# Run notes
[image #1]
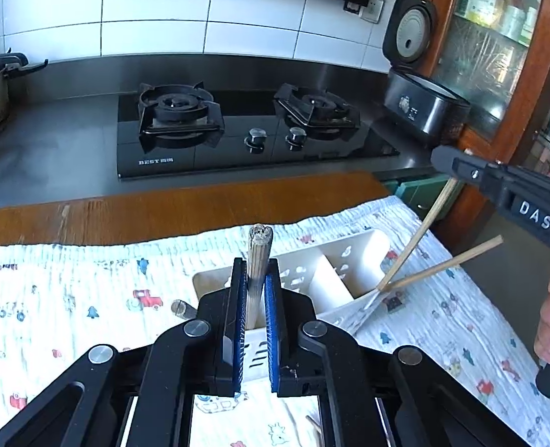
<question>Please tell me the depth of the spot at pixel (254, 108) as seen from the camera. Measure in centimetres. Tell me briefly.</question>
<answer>87.2 cm, roughly.</answer>
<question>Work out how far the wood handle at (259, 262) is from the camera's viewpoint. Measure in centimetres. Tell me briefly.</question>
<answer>11.2 cm, roughly.</answer>
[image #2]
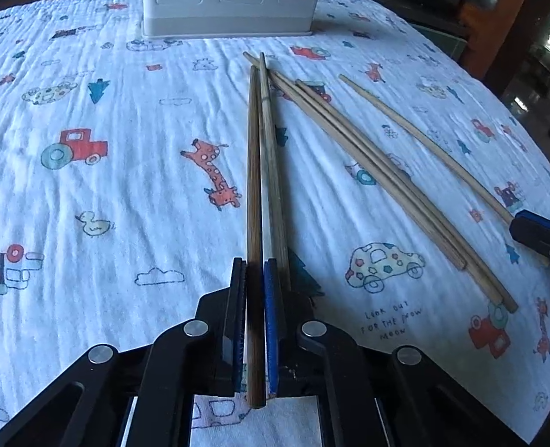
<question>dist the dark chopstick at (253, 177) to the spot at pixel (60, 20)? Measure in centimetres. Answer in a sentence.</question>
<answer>I'd say 35.7 cm.</answer>
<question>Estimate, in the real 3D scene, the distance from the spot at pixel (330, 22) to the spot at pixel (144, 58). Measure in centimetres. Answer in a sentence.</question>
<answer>I'd say 26.8 cm.</answer>
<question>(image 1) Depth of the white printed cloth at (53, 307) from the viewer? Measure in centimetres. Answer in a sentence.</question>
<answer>The white printed cloth at (53, 307) sits about 30.1 cm away.</answer>
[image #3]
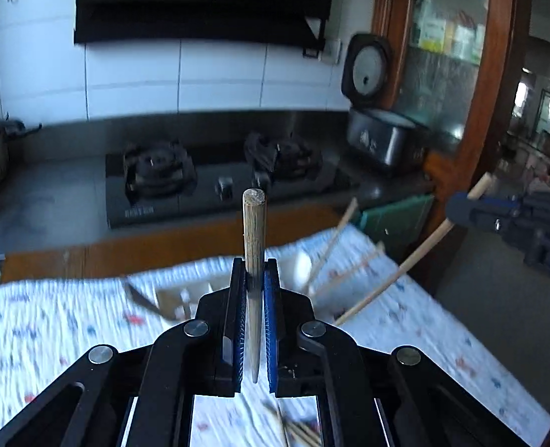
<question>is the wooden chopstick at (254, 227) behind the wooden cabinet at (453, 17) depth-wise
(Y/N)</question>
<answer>N</answer>
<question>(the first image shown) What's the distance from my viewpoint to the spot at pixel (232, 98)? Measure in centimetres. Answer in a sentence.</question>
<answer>The depth is 89.8 cm.</answer>
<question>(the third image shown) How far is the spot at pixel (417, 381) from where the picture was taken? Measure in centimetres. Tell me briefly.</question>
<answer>About 6.2 cm.</answer>
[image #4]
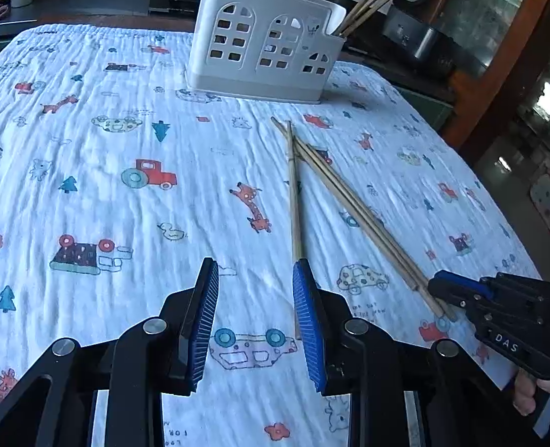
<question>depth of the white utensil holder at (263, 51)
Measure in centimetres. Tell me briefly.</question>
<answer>32.6 cm from the camera.</answer>
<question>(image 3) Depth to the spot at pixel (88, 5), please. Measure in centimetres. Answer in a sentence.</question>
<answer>It's 61.4 cm away.</answer>
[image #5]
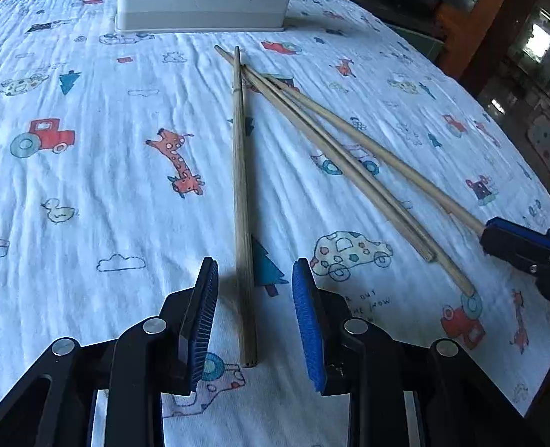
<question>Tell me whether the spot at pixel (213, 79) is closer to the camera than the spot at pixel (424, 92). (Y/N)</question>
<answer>Y</answer>
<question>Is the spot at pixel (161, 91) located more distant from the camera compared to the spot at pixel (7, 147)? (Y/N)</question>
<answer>Y</answer>
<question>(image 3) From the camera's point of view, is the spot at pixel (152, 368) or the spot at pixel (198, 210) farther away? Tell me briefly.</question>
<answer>Probably the spot at pixel (198, 210).</answer>
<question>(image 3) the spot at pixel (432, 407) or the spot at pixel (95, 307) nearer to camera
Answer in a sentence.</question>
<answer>That would be the spot at pixel (432, 407).</answer>
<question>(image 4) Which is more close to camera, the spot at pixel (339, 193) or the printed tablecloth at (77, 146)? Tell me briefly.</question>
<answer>The printed tablecloth at (77, 146).</answer>
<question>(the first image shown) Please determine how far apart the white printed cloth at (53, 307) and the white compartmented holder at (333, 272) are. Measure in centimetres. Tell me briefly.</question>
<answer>Roughly 33.3 cm in a straight line.</answer>
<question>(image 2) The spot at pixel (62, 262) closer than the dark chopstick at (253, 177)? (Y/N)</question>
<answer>Y</answer>
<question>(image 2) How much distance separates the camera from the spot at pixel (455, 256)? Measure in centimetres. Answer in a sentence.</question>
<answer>It's roughly 16.8 cm from the lens.</answer>
